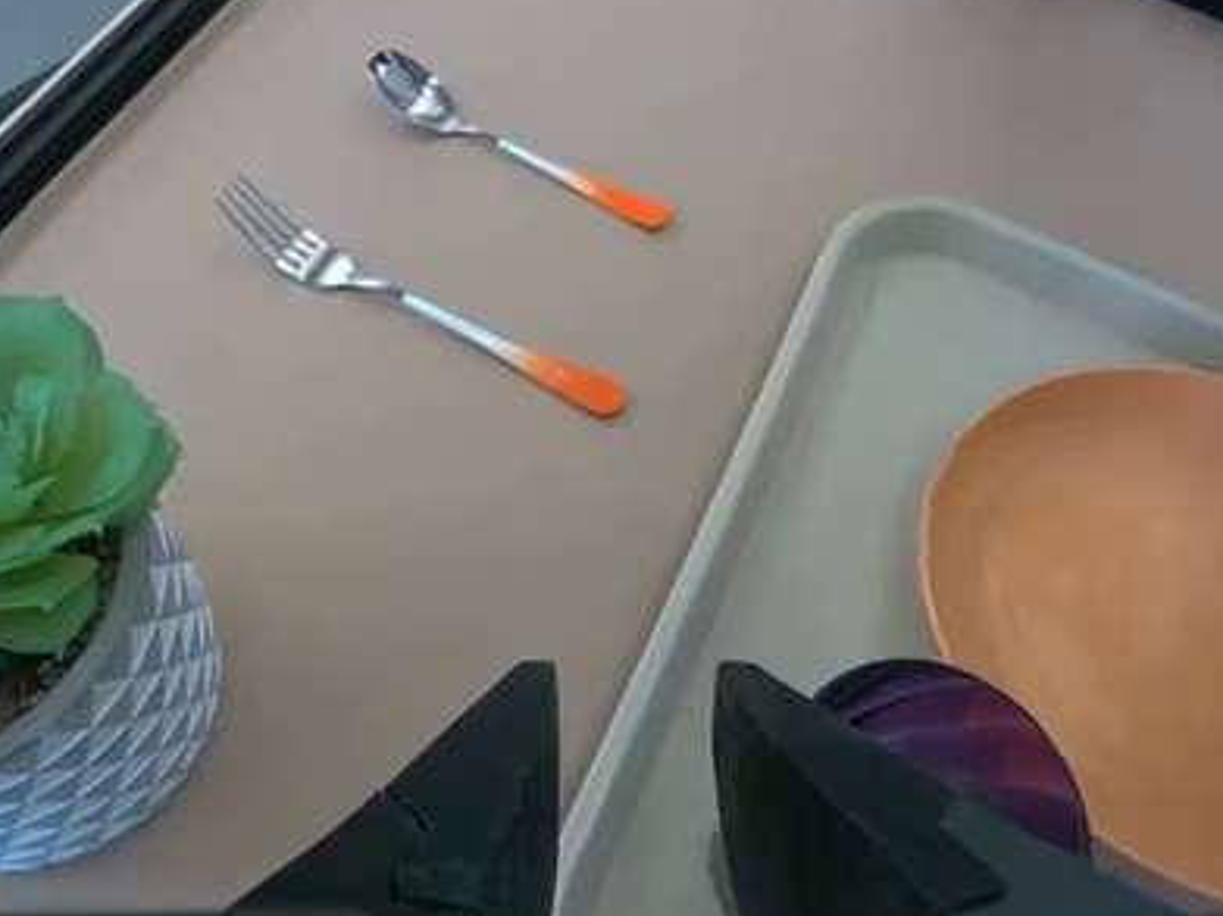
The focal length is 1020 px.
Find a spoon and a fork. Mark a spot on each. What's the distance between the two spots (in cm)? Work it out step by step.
Spoon: at (408, 85), depth: about 51.7 cm
Fork: at (311, 264), depth: about 47.3 cm
Difference across the image: about 11.0 cm
Depth difference = 51.7 - 47.3 = 4.4 cm
Straight-line distance = sqrt(difference across the image^2 + depth difference^2) = sqrt(11.0^2 + 4.4^2) = 11.8 cm
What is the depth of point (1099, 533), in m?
0.449
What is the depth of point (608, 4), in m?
0.575
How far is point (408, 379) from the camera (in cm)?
45.5
